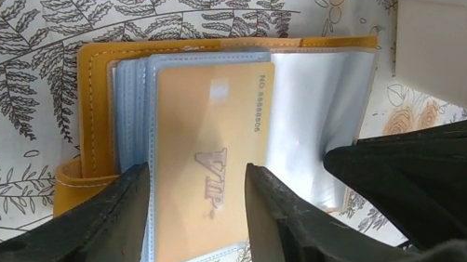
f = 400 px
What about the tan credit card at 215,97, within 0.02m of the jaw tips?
no
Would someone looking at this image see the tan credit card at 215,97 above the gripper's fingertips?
yes
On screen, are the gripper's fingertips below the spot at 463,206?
no
